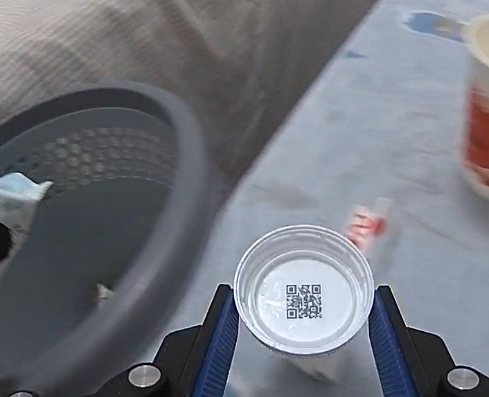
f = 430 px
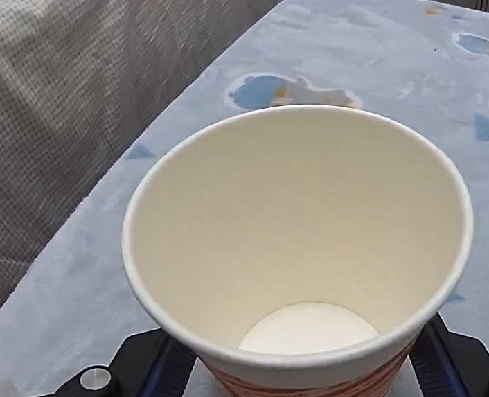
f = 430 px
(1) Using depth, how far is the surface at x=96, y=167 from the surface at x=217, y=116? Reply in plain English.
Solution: I'd say 323 mm.
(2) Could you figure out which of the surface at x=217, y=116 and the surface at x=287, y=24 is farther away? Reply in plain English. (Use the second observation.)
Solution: The surface at x=287, y=24 is the farther one.
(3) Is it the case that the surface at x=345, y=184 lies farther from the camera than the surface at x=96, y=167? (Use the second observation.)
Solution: Nope.
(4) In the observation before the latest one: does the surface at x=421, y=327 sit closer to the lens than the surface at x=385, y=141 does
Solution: Yep.
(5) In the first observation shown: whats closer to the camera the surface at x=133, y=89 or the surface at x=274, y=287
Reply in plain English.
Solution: The surface at x=274, y=287 is closest.
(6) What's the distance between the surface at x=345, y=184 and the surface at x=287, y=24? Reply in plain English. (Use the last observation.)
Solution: Around 297 mm.
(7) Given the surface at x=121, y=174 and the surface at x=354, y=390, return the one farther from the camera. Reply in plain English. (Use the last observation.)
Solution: It's the surface at x=121, y=174.
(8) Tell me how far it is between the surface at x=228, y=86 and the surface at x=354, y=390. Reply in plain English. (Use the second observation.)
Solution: It comes to 237 mm.
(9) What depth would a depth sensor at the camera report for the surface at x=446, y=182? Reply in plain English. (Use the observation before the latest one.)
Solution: Approximately 208 mm.
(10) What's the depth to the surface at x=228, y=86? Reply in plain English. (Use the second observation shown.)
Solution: 284 mm or so.
